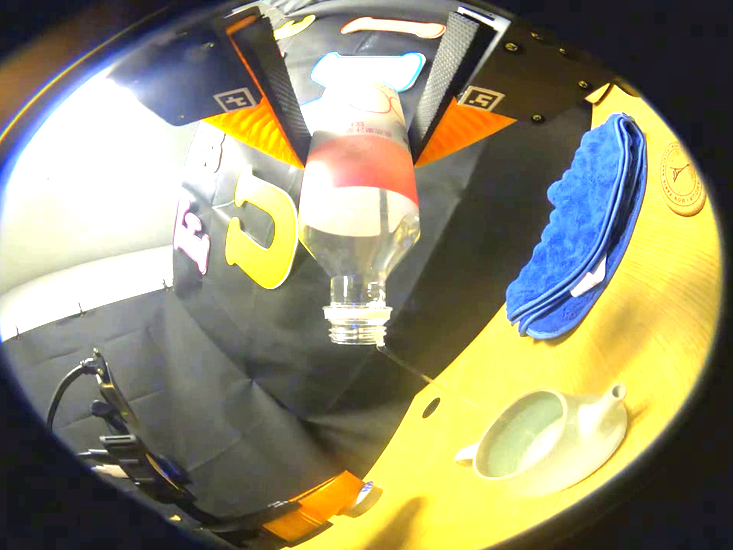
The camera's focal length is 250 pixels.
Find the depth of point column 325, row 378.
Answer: 530 mm.
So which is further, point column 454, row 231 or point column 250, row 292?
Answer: Point column 250, row 292.
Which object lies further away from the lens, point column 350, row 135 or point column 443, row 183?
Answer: Point column 443, row 183.
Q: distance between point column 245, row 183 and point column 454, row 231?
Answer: 592 mm.
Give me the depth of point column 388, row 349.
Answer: 518 mm.
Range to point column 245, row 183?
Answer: 611 mm.
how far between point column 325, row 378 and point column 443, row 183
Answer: 536 mm.
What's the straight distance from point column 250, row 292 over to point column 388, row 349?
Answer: 463 mm.
